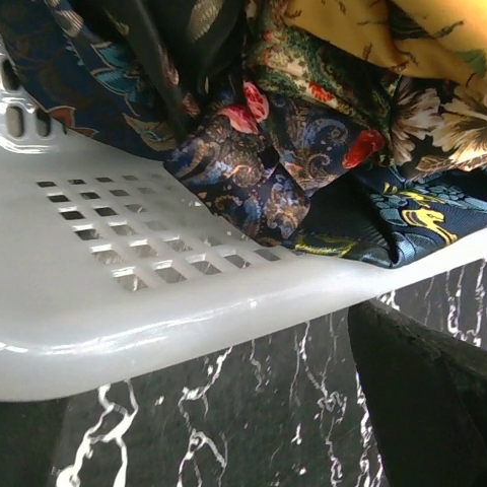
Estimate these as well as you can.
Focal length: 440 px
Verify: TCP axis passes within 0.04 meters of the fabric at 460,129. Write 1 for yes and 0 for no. 0
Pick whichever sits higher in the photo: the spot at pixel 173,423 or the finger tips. In the photo, the finger tips appear higher than the spot at pixel 173,423.
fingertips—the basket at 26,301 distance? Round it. 8 centimeters, roughly.
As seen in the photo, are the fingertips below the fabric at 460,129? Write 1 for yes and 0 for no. 1.
